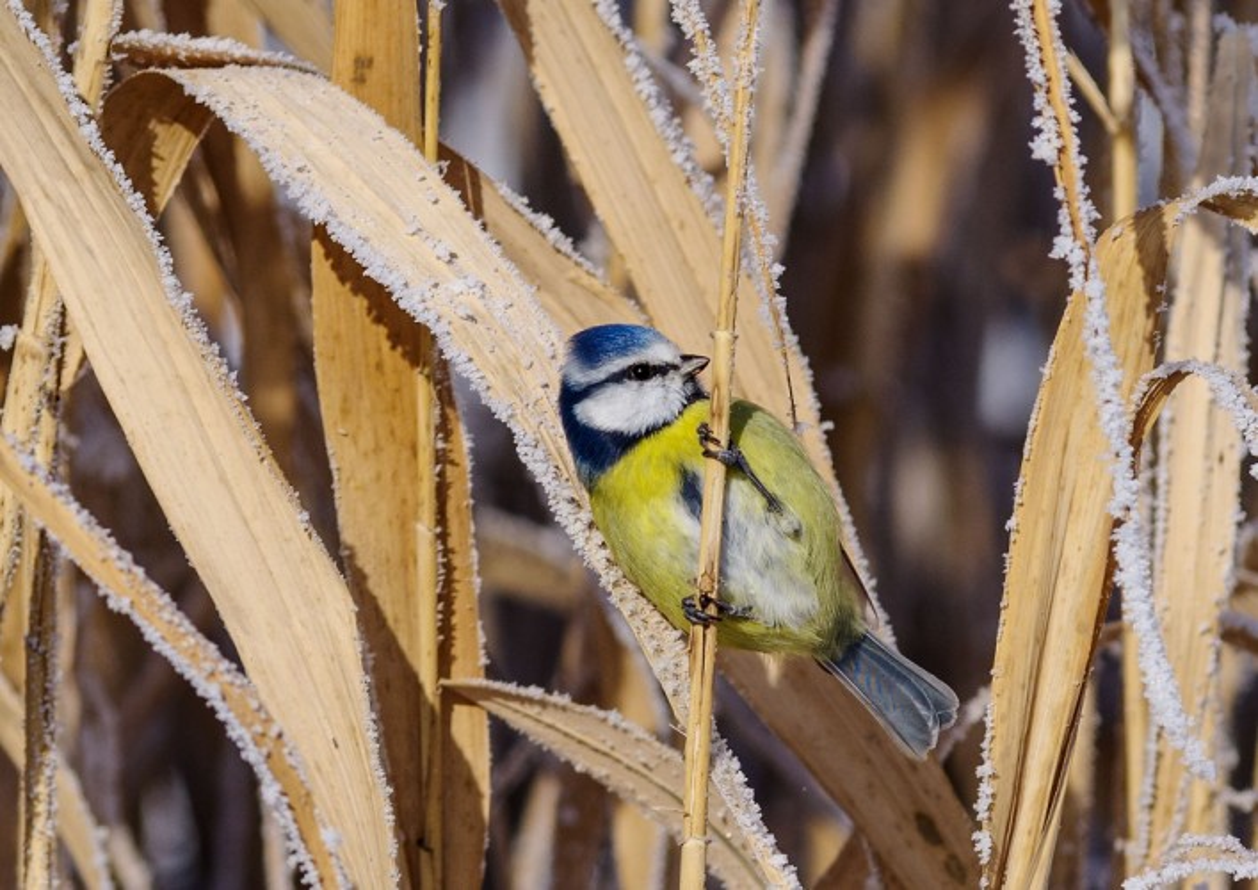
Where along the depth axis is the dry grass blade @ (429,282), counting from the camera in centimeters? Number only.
41.9
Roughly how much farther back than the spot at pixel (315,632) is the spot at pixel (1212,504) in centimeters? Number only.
7.0
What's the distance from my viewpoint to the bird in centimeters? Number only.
47.9
